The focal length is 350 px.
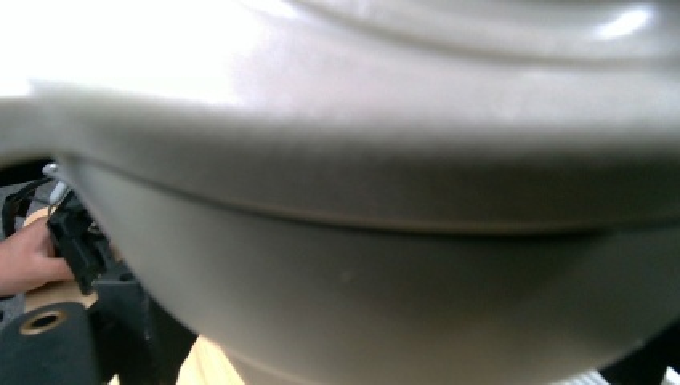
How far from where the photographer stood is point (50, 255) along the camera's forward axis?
345 mm

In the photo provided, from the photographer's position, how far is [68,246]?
33.0 centimetres

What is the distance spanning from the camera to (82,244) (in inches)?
13.18

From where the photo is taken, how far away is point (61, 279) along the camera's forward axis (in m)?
0.362

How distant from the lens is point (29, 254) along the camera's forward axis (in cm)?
33.6

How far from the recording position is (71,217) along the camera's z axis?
1.106 feet
